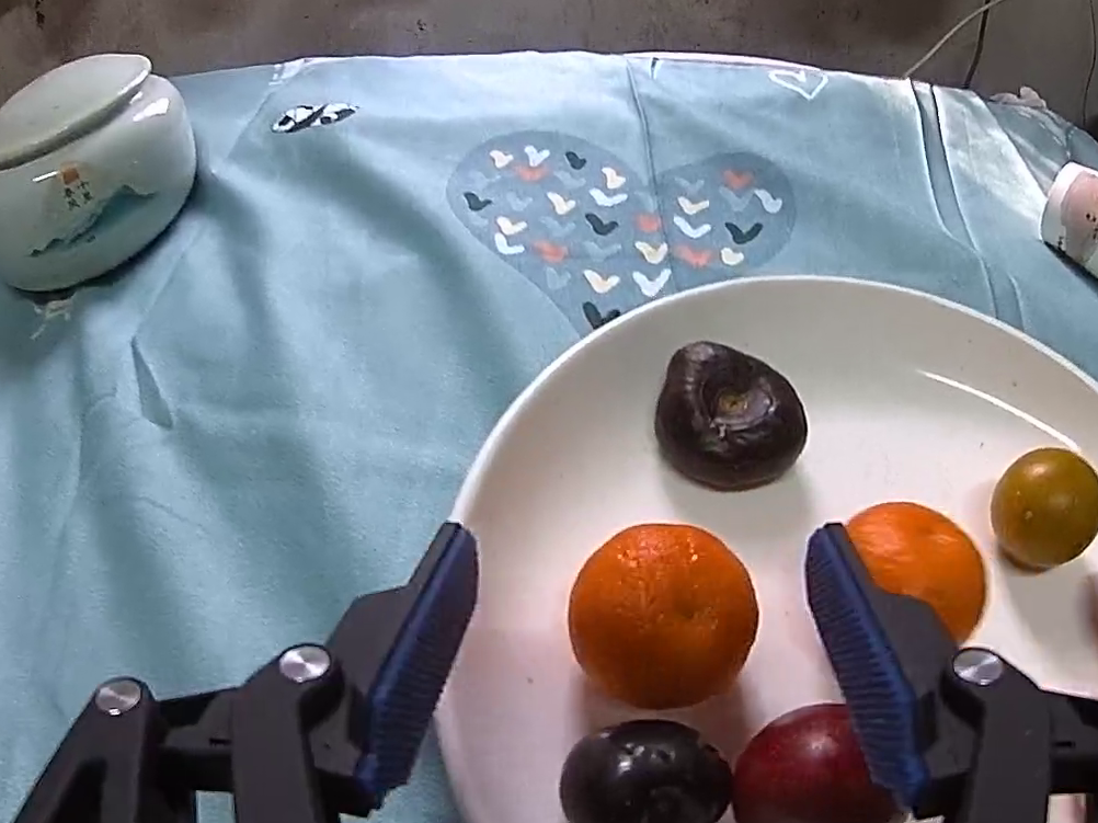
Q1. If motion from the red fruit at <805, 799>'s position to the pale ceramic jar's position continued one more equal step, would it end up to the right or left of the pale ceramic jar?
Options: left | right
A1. left

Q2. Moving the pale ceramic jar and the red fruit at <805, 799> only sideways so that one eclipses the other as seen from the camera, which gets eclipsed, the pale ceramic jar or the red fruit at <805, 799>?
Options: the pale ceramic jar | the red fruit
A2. the pale ceramic jar

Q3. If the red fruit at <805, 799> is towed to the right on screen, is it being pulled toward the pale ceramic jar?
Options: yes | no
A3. no

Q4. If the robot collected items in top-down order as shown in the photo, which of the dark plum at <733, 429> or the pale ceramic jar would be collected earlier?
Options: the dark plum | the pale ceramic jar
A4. the pale ceramic jar

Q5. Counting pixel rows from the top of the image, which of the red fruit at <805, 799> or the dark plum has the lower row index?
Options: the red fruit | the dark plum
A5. the dark plum

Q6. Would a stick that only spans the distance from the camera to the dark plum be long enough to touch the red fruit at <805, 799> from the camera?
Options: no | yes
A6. yes

